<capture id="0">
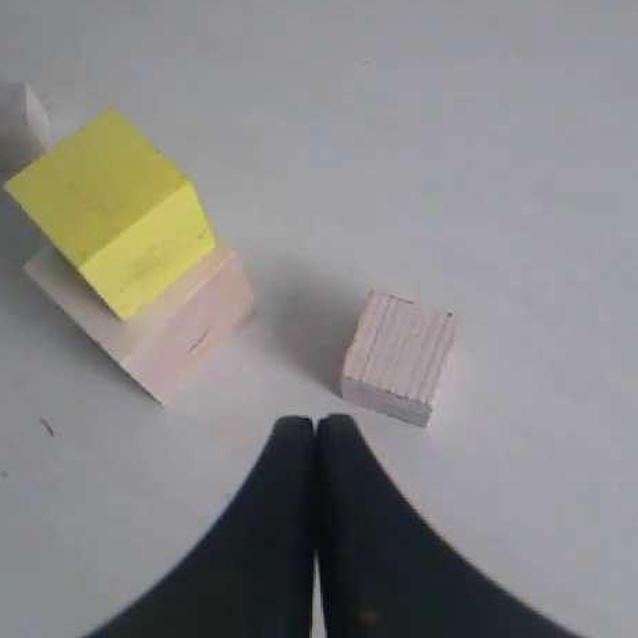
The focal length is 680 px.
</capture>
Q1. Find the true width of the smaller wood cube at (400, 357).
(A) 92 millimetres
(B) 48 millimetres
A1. (B) 48 millimetres

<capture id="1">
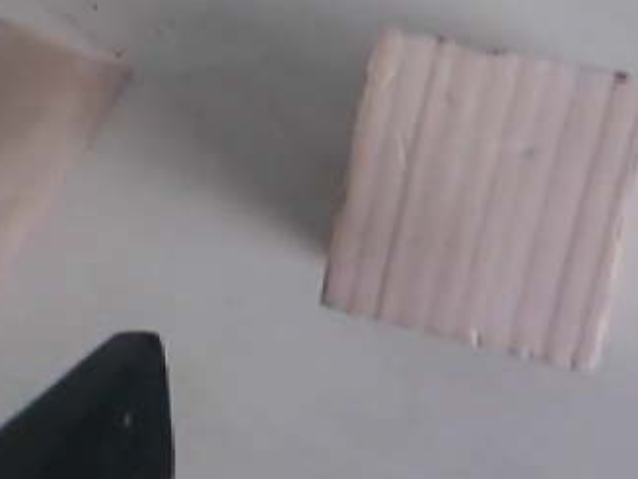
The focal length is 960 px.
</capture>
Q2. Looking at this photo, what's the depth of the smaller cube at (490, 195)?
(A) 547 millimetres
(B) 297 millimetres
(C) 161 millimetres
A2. (C) 161 millimetres

